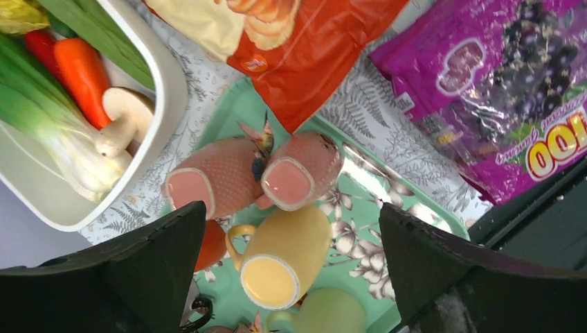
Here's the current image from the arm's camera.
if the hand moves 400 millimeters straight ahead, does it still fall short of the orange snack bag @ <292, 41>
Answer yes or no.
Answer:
no
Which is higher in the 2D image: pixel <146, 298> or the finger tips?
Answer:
In the 2D image, the finger tips appear higher than pixel <146, 298>.
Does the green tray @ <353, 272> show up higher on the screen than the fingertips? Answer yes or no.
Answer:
No.
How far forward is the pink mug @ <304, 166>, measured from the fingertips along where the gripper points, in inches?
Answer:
It's 3.0 inches.
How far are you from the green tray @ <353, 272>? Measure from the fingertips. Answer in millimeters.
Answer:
Estimated at 234 millimeters.
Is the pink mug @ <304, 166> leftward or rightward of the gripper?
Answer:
Should be right.
